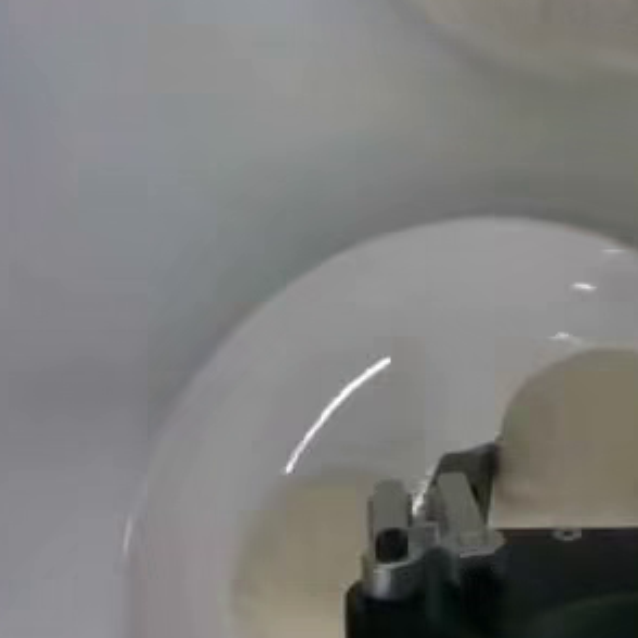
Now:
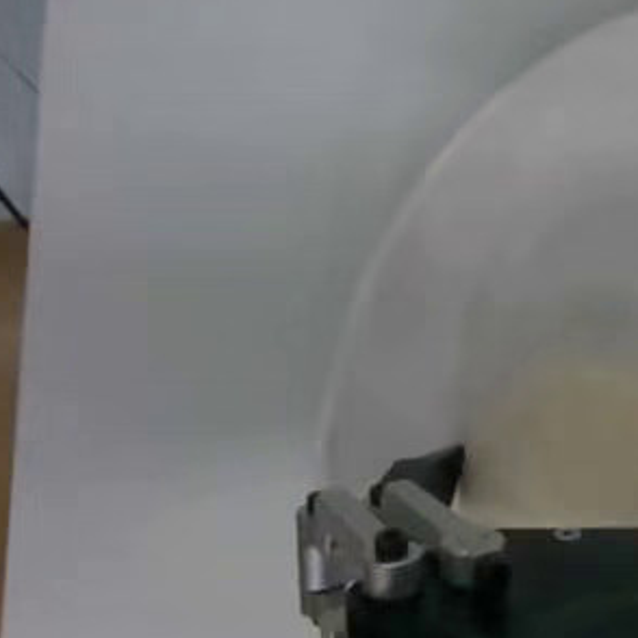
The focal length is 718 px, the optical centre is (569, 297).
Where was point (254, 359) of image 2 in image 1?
[80, 483]
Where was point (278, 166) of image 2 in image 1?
[107, 338]
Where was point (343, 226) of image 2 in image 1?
[157, 382]
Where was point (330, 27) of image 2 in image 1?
[153, 234]
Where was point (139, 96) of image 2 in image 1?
out of view
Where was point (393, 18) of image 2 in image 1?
[203, 228]
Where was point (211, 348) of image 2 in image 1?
[45, 476]
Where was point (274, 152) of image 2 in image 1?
[104, 328]
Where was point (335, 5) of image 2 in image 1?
[157, 218]
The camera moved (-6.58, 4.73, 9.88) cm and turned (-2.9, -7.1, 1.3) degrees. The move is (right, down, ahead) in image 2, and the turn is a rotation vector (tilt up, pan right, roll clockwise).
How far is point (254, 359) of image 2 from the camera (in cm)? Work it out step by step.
Same point in image 1: (80, 483)
Lens distortion: too large to triangulate
Estimated depth ≈ 22.7 cm
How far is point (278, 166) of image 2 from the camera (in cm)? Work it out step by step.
Same point in image 1: (107, 338)
Lens distortion: too large to triangulate
Estimated depth ≈ 22.8 cm
